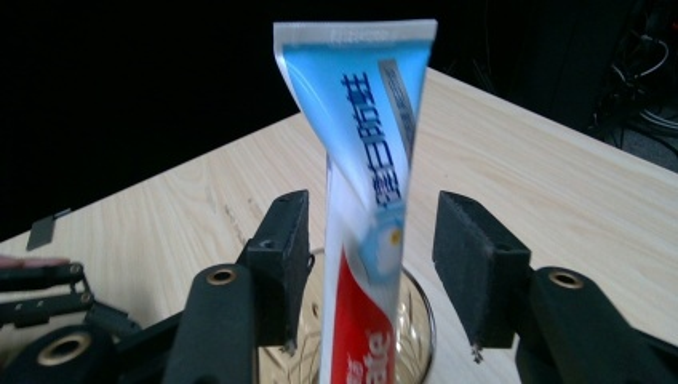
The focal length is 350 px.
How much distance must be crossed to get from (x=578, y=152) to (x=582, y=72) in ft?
3.22

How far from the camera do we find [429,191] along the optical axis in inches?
12.70

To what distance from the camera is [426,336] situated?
13.2cm

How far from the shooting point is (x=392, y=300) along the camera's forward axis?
0.395 ft

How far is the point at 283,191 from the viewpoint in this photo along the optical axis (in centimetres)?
35.3

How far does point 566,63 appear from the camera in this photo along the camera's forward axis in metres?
1.10

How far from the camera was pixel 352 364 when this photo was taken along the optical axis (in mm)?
128

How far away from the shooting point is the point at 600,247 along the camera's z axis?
254 millimetres

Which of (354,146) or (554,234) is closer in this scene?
(354,146)

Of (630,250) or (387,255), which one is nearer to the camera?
(387,255)

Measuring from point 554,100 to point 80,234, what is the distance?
1.36 m

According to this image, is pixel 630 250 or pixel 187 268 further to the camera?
pixel 187 268

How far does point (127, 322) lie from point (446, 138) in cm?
33.1

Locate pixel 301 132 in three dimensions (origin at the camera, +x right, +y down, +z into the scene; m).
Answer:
(-0.046, -0.074, 0.428)

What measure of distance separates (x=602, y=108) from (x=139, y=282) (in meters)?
1.44

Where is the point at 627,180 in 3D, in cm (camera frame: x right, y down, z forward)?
(24.8, -1.0, 29.5)

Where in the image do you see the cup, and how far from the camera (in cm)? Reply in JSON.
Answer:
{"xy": [419, 320], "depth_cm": 13.8}

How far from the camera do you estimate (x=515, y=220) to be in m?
0.28
